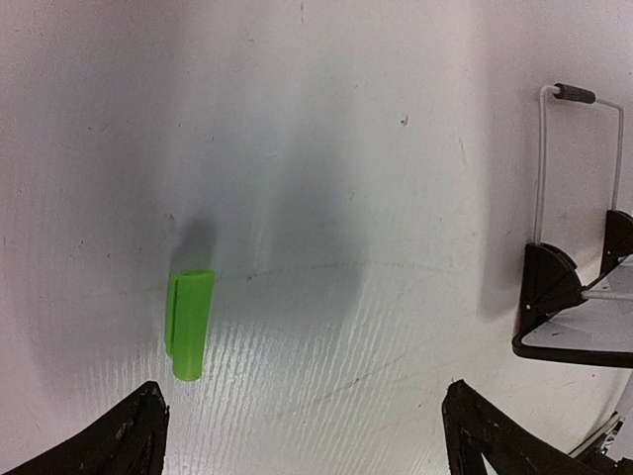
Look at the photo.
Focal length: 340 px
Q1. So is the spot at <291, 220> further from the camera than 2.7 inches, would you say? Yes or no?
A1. yes

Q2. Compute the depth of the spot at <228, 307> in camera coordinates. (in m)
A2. 0.121

